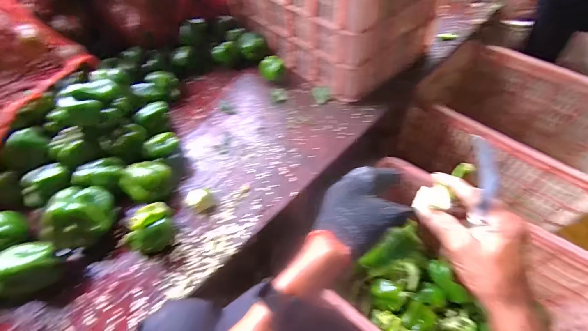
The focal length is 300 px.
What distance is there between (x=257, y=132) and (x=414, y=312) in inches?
19.91

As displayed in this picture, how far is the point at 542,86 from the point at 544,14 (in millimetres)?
421

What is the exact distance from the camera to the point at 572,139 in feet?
2.983

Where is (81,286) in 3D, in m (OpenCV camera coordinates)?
(-0.362, 0.205, 0.503)

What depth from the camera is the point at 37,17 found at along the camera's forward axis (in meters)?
0.663

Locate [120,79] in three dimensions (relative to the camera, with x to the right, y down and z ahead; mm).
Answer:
(-365, -182, 624)

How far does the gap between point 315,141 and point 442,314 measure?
0.478 metres

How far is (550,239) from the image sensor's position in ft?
1.872

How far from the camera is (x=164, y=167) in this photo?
0.578 meters

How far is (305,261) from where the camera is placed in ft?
0.986

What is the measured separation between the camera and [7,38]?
58.0cm

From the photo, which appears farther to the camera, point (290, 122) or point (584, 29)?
point (584, 29)

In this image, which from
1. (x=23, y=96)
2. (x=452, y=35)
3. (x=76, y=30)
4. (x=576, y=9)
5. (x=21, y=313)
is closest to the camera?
(x=21, y=313)

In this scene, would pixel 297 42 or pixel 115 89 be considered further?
pixel 297 42

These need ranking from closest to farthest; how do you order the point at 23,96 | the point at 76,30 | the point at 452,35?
the point at 23,96
the point at 76,30
the point at 452,35

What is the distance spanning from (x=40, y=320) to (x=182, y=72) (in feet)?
1.940

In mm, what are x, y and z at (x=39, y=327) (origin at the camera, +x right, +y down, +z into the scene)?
(-402, 255, 468)

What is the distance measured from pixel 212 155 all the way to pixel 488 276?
523 millimetres

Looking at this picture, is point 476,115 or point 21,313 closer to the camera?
point 21,313

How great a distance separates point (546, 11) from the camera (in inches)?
42.31

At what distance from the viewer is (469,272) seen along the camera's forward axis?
302 millimetres

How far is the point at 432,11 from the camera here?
2.380 ft

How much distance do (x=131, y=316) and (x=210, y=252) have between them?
15.0 cm
